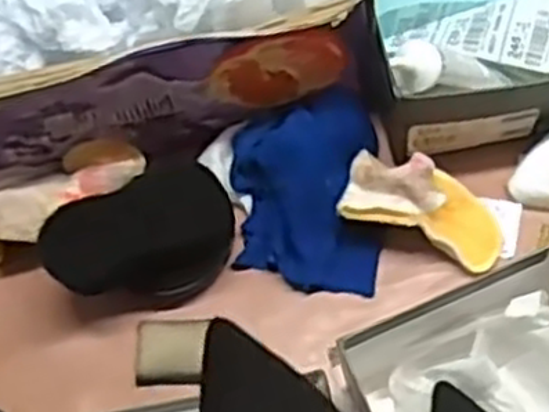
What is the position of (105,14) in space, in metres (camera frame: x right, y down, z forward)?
(-0.121, -0.140, 0.703)

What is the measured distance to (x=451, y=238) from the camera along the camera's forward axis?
27.05 inches

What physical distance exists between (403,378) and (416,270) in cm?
10.2

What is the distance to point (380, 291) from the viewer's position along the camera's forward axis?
0.692 m

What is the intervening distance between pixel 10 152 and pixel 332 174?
237 mm

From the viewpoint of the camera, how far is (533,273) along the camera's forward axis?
614mm

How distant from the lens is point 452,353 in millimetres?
635

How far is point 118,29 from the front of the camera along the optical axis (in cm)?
66.6

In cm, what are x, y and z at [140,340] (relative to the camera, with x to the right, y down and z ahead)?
(-9.3, 9.5, 69.5)

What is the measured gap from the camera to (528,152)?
0.706m

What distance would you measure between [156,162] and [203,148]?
0.121 feet

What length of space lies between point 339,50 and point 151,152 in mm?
165

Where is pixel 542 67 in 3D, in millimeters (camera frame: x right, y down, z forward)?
(210, -108, 712)

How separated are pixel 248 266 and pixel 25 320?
164 millimetres

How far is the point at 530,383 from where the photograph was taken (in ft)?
2.017

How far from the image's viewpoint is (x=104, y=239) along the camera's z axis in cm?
69.2

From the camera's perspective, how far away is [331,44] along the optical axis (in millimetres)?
675
